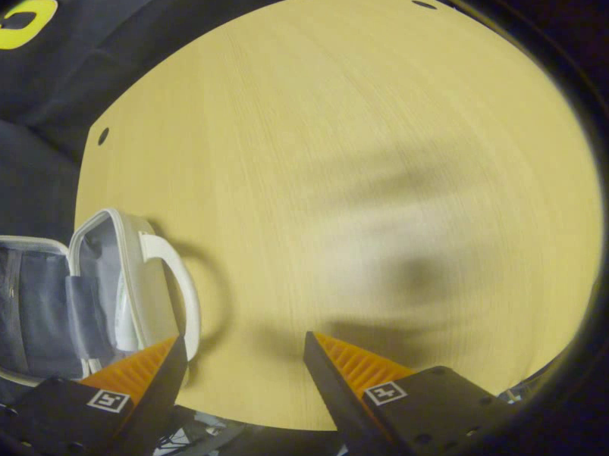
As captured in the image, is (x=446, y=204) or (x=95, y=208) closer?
(x=446, y=204)

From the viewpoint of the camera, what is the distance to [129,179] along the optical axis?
317mm

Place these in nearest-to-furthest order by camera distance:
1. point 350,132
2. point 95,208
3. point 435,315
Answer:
1. point 435,315
2. point 350,132
3. point 95,208

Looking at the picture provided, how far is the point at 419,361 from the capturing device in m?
0.156

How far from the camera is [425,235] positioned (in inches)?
6.98

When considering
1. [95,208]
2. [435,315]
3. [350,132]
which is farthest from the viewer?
[95,208]

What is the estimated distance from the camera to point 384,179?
0.639 feet

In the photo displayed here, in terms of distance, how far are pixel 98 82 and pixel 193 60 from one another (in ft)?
1.401

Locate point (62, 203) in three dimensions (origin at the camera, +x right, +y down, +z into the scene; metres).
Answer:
(-0.891, -0.122, 0.568)

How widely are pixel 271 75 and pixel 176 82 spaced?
0.211 metres

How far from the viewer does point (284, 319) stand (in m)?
0.203

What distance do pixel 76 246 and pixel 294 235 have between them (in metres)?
0.320

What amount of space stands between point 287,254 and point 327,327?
0.081 m

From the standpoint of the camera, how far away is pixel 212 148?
262 mm

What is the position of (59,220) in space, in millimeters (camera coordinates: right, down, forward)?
(-887, -42, 553)

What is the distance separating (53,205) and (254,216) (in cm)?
91.1

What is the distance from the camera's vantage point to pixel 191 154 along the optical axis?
0.272 metres

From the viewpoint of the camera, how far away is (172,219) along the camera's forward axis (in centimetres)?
26.6

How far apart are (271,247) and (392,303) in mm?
119

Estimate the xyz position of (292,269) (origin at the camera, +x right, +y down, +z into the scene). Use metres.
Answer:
(-0.010, 0.041, 0.209)

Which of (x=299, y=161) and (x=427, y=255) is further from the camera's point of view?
(x=299, y=161)

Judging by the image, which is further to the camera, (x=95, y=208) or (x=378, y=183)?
(x=95, y=208)

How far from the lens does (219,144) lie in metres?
0.259
